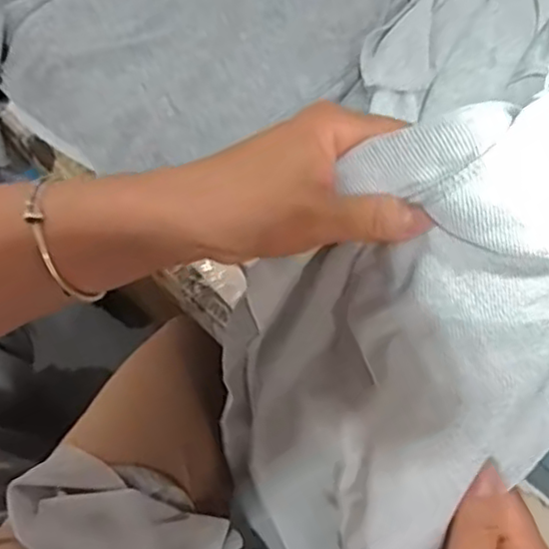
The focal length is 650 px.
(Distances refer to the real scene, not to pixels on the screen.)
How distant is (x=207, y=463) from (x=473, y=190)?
393 millimetres

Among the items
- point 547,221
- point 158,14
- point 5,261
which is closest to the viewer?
point 547,221

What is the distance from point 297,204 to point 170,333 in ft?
1.25

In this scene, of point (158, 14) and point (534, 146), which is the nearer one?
point (534, 146)

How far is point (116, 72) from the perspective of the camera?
20.53 inches

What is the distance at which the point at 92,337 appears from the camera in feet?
4.43

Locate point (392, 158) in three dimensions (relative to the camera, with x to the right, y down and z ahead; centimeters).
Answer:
(5.3, -5.1, 28.9)

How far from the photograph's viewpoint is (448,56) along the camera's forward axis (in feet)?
1.48

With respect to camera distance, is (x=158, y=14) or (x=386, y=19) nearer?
(x=386, y=19)

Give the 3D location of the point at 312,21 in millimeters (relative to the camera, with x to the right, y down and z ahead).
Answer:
(33, -190, 520)

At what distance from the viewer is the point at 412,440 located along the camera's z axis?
0.930 ft

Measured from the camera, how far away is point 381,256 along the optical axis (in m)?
0.32

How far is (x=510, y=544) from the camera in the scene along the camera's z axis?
0.903 ft

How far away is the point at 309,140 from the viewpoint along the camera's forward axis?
0.29 m

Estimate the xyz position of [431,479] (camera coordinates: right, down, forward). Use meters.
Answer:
(0.071, 0.093, 0.278)

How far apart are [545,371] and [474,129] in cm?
11.3

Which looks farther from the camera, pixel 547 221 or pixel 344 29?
pixel 344 29

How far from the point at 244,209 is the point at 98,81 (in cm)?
28.7

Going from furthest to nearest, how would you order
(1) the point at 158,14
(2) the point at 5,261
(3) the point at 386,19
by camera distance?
(1) the point at 158,14
(3) the point at 386,19
(2) the point at 5,261

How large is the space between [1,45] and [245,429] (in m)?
0.36

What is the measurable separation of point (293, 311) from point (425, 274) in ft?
0.32

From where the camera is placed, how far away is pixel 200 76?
19.84 inches

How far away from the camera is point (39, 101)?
54.6 cm
